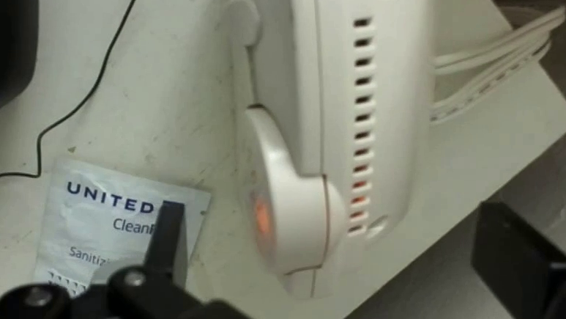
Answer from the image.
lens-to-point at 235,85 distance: 20.0 cm
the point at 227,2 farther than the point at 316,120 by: 3.9 cm
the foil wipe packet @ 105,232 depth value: 21.2 cm
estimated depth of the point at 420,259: 29.8 cm
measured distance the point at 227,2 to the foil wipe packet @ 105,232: 10.2 cm
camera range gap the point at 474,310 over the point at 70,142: 6.1 cm
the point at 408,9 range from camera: 15.2 cm
